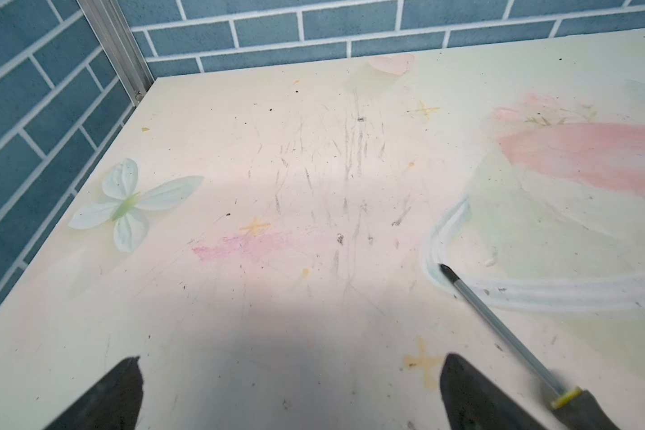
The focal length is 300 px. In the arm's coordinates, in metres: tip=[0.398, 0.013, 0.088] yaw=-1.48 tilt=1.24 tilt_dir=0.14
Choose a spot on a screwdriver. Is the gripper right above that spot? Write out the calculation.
Screwdriver: pixel (577, 409)
Going straight down, the gripper lands at: (306, 418)
Error right in the picture ≈ 0.121 m
Error up in the picture ≈ -0.003 m
Picture right, in the arm's axes = (cos(yaw), sin(yaw)) = (cos(-1.48), sin(-1.48)) = (0.091, -0.996)
Picture up, in the arm's axes = (-sin(yaw), cos(yaw)) = (0.996, 0.091)
Move = error right × picture right + error up × picture up = 0.121 × (0.091, -0.996) + (-0.003) × (0.996, 0.091) = (0.008, -0.121) m
Goal = tip + move = (0.398, 0.013) + (0.008, -0.121) = (0.406, -0.108) m
Distance to move = √(0.008² + (-0.121)²) = 0.121 m
Lined up (within 0.02 m)? 0.121 ≥ 0.02, so no
